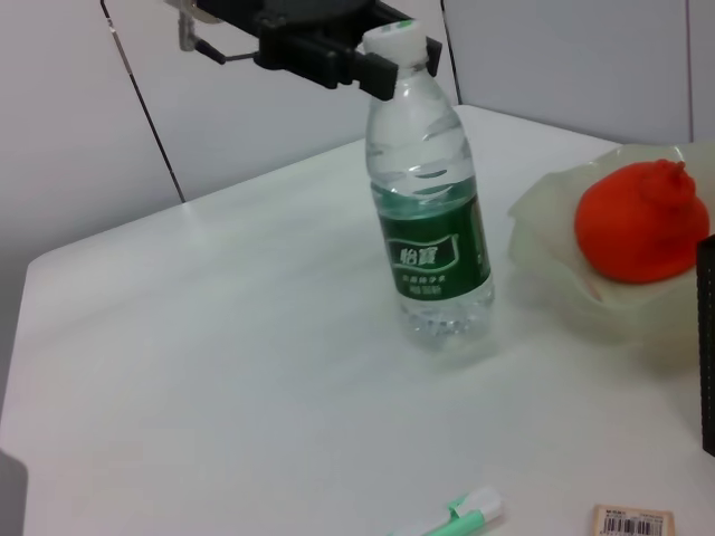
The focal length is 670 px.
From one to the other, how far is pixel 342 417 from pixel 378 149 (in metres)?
0.161

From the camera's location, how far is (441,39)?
920 mm

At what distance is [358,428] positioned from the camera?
0.395 meters

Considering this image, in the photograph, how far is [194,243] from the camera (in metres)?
0.725

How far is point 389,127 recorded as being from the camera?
38.2 centimetres

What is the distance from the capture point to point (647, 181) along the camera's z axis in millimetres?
433

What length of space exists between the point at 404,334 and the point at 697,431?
0.640 ft

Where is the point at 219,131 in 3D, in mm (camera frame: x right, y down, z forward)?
(-186, -177, 867)

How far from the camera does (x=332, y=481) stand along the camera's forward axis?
1.183ft

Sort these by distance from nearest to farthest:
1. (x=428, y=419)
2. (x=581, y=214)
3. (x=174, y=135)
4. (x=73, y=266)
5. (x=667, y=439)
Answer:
(x=667, y=439)
(x=428, y=419)
(x=581, y=214)
(x=73, y=266)
(x=174, y=135)

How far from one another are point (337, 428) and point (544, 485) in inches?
4.97

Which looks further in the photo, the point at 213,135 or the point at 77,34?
the point at 213,135

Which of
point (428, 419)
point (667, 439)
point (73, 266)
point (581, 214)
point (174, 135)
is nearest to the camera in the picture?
point (667, 439)

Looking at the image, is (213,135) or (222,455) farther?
(213,135)

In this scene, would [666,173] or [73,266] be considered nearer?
[666,173]

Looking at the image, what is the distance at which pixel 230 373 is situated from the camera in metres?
0.480

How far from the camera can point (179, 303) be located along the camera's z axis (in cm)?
60.4

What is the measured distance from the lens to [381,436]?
0.383 metres

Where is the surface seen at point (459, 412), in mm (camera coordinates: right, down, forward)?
(54, 81, 385)

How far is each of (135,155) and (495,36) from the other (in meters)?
0.461

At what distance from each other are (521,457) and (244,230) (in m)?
0.455

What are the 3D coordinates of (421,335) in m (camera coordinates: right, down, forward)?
(0.039, 0.045, 0.463)

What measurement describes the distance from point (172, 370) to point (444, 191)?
0.251 metres
